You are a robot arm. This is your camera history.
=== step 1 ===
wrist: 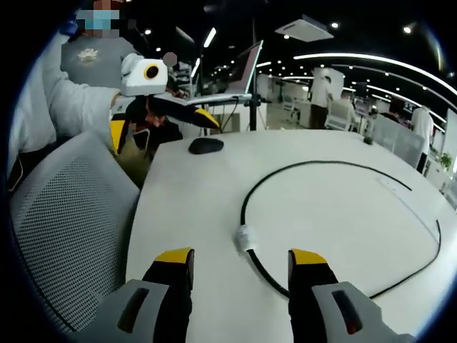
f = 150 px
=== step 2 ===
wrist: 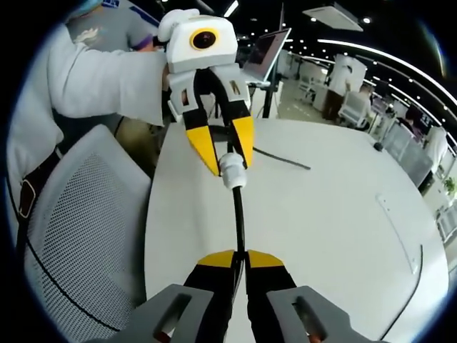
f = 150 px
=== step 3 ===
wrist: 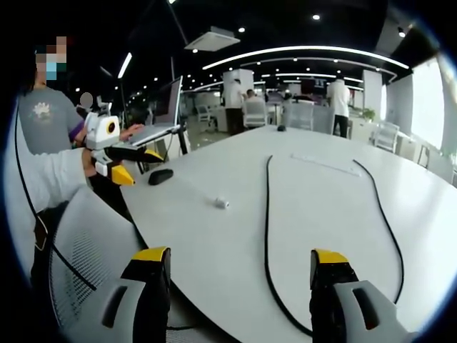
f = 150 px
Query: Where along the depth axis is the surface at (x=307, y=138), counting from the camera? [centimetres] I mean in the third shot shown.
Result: 82.3 cm
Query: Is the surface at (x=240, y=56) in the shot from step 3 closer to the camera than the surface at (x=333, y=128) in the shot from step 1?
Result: no
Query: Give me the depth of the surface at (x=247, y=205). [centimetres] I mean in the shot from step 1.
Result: 23.8 cm
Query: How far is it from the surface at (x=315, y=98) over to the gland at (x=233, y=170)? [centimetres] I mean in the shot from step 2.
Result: 420.9 cm
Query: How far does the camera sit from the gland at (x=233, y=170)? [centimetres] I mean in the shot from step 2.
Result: 12.3 cm
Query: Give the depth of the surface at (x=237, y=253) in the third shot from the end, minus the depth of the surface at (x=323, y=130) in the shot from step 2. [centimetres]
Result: -39.9 cm
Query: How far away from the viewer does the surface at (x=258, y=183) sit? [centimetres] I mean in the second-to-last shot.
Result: 31.2 cm
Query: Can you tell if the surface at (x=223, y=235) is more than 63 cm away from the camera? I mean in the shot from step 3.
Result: no
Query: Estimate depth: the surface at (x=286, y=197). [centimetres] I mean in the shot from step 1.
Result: 25.0 cm
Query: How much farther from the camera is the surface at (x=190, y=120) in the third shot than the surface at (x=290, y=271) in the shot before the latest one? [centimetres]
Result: 490.4 cm
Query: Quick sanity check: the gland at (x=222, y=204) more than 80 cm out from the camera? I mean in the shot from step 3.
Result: no
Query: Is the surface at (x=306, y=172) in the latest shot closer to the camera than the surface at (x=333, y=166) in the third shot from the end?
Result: no
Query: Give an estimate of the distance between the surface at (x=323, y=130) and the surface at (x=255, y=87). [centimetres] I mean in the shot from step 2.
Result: 35.3 cm
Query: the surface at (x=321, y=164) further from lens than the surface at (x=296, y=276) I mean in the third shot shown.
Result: yes
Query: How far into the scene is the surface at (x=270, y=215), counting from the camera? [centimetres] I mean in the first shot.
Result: 21.7 cm
